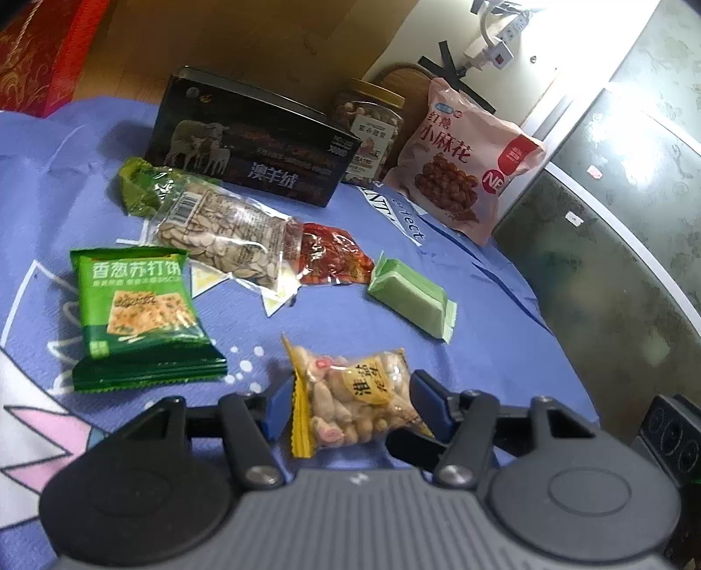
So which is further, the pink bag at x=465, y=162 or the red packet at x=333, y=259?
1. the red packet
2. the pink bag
2.
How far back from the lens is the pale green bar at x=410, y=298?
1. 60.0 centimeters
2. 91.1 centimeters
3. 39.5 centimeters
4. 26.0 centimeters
4.
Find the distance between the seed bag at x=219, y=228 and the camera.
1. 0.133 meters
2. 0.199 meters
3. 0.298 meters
2.
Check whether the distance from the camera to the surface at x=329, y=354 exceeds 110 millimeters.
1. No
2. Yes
2.
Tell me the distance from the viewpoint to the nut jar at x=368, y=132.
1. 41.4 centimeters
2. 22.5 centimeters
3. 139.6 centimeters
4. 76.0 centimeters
1.
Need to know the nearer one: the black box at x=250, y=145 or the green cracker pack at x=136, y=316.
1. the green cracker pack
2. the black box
1.
